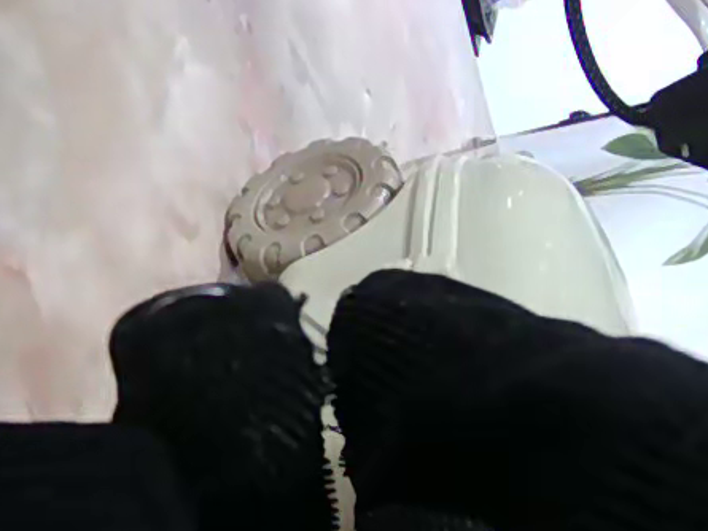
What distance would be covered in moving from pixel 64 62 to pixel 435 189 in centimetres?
10.6

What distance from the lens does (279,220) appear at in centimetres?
27.4

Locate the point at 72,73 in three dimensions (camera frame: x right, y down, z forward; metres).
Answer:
(-0.073, -0.050, 0.222)

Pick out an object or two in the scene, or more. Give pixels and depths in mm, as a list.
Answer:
- small round wheel [314, 201]: 269 mm

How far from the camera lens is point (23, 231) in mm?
187

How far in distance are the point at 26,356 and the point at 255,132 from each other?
18.5cm

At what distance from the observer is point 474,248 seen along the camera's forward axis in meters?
0.243

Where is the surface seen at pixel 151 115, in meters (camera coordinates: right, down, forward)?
(-0.061, -0.045, 0.261)

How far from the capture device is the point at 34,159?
19.7 cm

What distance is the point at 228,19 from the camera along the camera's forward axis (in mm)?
342

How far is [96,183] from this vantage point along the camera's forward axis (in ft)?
0.728

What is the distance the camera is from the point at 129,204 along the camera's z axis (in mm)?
237

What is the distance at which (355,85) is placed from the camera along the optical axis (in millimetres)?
516
